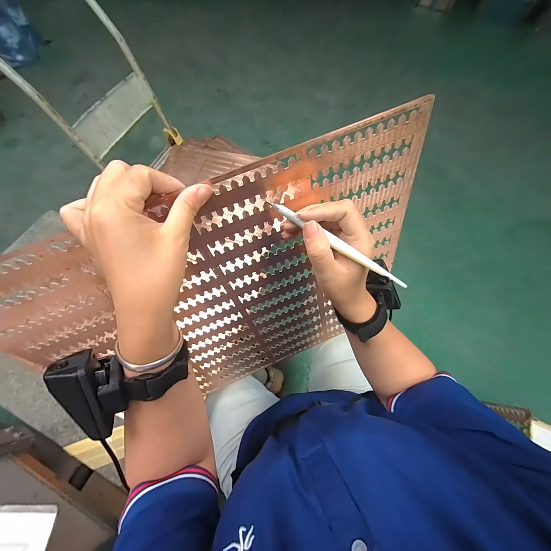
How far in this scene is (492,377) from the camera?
1.03 m

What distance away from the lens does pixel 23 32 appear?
5.294 feet

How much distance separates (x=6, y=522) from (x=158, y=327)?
0.28m

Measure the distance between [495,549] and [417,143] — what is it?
0.31 m

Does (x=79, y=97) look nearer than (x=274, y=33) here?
Yes

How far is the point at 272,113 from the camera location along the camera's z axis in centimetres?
157.9

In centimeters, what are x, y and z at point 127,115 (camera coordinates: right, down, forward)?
(-61.8, -66.8, 99.3)

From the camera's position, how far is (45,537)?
241 millimetres

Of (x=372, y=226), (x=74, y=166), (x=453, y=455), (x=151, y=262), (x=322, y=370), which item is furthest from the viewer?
(x=74, y=166)

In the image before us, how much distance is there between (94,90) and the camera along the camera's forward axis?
160.5 cm

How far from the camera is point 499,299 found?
3.583 feet

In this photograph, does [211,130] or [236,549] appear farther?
[211,130]

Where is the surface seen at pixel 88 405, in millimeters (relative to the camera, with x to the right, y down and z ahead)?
(-143, 99, 182)

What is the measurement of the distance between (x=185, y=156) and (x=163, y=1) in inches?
74.63

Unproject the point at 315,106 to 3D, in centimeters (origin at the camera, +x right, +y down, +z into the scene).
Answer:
(26.2, -112.2, 157.7)

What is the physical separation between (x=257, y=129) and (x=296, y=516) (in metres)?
1.83

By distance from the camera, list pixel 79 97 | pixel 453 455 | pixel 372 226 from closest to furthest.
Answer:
pixel 453 455, pixel 372 226, pixel 79 97

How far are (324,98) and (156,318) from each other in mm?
2007

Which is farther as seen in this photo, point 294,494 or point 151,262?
point 294,494

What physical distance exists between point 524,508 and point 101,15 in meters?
1.45

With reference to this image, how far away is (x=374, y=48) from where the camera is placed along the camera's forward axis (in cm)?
162.9

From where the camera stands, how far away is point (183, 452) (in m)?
0.23

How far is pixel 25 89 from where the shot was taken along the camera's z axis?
2.284ft
